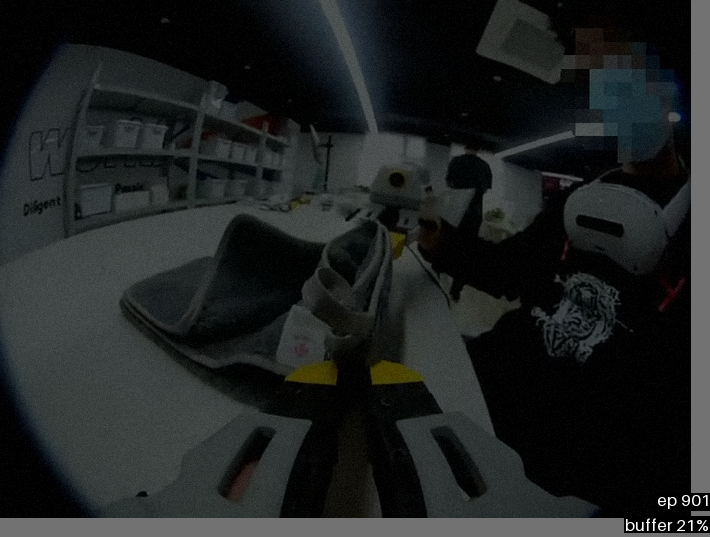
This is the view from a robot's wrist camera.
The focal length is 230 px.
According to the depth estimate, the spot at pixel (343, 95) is 3.5 m from the camera.
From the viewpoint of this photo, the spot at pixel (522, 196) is 4.9 m away.
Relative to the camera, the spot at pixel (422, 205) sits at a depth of 0.3 m.
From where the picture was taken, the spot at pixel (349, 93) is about 3.4 m away.
